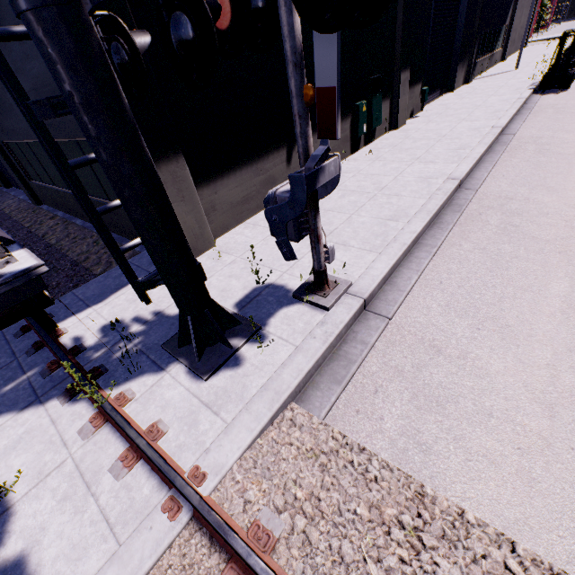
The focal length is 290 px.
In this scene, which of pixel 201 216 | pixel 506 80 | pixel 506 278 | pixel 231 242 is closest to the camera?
pixel 506 278

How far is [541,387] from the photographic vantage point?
3.14m

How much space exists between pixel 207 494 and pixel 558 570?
2.74 m

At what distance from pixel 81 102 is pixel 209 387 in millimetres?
3043

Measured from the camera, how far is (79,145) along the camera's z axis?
6488mm

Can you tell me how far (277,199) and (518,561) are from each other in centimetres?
395

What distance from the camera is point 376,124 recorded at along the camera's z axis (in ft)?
35.0

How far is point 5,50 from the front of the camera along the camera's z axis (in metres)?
5.79

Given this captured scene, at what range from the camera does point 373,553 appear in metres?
2.20

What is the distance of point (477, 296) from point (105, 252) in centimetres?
842

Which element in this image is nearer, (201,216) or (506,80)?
(201,216)

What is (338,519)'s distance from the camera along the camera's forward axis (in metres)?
2.39

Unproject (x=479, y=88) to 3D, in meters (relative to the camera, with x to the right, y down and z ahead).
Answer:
(10.90, -11.31, 16.34)

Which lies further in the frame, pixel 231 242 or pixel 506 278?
pixel 231 242

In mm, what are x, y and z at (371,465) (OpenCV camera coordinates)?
(800, 1699, 2738)

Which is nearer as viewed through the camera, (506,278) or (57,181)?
(506,278)

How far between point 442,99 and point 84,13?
18737 mm

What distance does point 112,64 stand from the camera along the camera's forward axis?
3027 mm

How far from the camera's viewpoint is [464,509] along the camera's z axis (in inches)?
94.6

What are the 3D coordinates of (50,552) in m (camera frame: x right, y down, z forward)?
(-2.05, 2.29, 2.49)

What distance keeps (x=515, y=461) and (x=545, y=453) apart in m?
0.30

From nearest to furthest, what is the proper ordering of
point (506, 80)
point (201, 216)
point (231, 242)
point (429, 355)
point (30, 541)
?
point (30, 541) < point (429, 355) < point (201, 216) < point (231, 242) < point (506, 80)

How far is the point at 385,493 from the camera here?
254 cm
